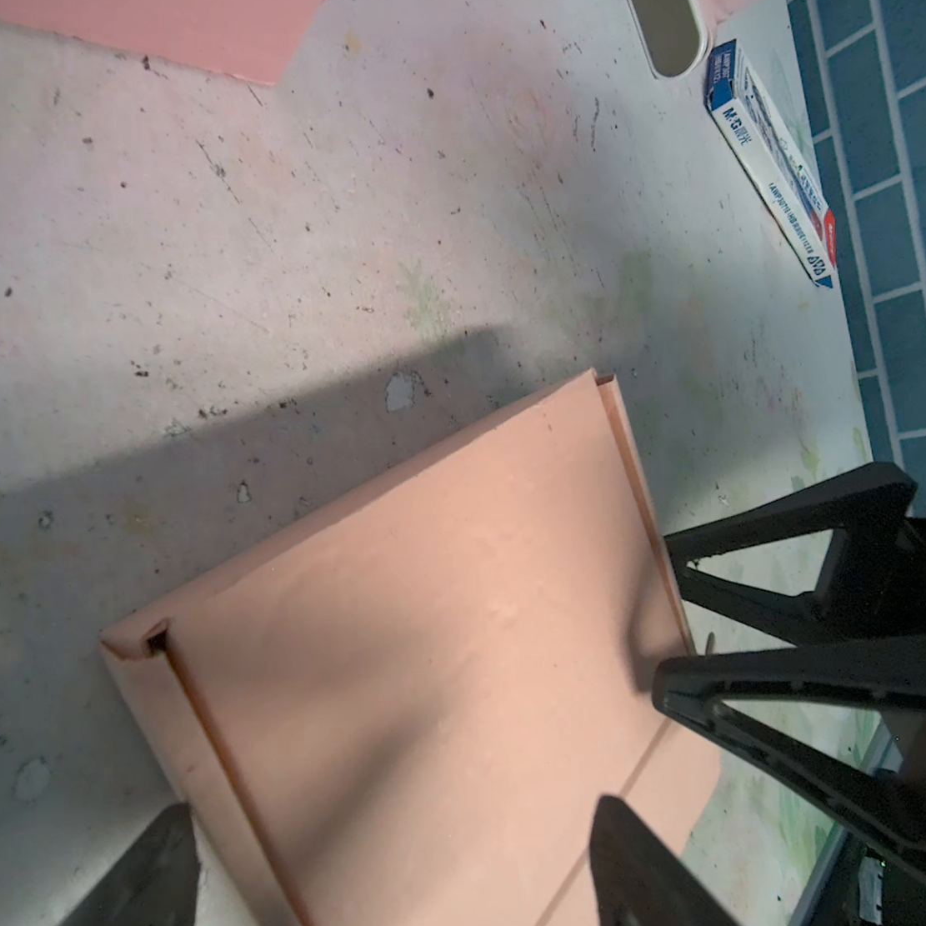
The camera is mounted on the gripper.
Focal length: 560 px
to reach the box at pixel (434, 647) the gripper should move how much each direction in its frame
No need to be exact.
right: 0.01 m, up: 0.01 m, forward: 0.03 m
